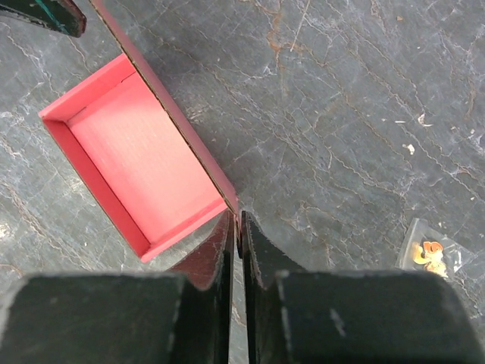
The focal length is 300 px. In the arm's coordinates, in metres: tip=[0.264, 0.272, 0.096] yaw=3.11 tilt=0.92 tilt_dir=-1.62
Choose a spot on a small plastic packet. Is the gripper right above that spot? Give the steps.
Small plastic packet: pixel (428, 250)
Where the gripper would land: (236, 209)
Offset right in the picture ≈ 0.146 m
Offset up in the picture ≈ -0.033 m
Picture right, in the arm's axes = (cos(yaw), sin(yaw)) = (cos(3.11), sin(3.11)) = (-1.000, 0.032)
Picture up, in the arm's axes = (-sin(yaw), cos(yaw)) = (-0.032, -1.000)
Move = offset right × picture right + offset up × picture up = 0.146 × (-1.000, 0.032) + (-0.033) × (-0.032, -1.000) = (-0.145, 0.038) m
Target = tip + move = (0.264, 0.272) + (-0.145, 0.038) = (0.119, 0.310) m
Distance to move = √((-0.145)² + 0.038²) = 0.150 m
Lined up (within 0.02 m)? 0.150 ≥ 0.02, so no
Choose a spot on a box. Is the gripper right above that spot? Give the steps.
Box: pixel (130, 143)
Where the gripper would land: (236, 209)
Offset right in the picture ≈ -0.081 m
Offset up in the picture ≈ 0.052 m
Picture right, in the arm's axes = (cos(yaw), sin(yaw)) = (cos(3.11), sin(3.11)) = (-1.000, 0.032)
Picture up, in the arm's axes = (-sin(yaw), cos(yaw)) = (-0.032, -1.000)
Move = offset right × picture right + offset up × picture up = -0.081 × (-1.000, 0.032) + 0.052 × (-0.032, -1.000) = (0.079, -0.055) m
Target = tip + move = (0.264, 0.272) + (0.079, -0.055) = (0.343, 0.217) m
Distance to move = √(0.079² + (-0.055)²) = 0.096 m
Lined up (within 0.02 m)? 0.096 ≥ 0.02, so no
